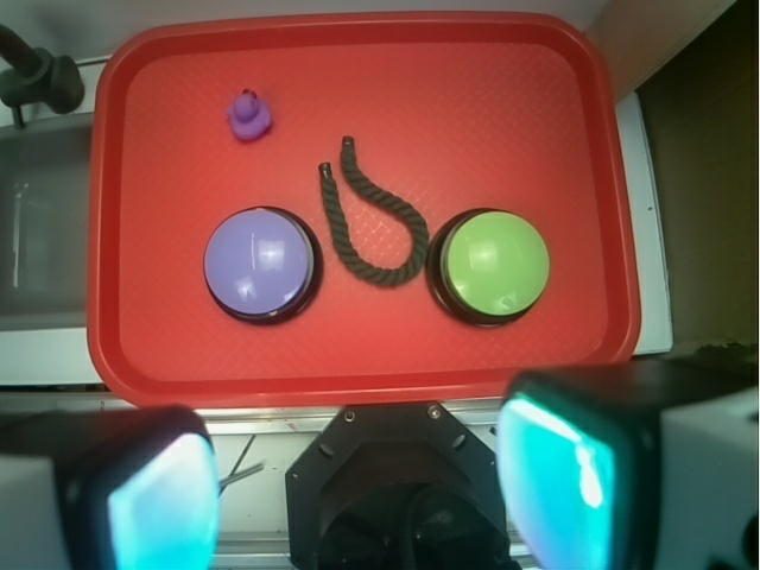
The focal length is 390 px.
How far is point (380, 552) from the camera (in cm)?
19.4
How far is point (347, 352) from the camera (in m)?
0.292
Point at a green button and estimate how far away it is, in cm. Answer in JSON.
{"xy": [496, 255], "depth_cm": 26.2}
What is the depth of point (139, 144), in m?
0.304
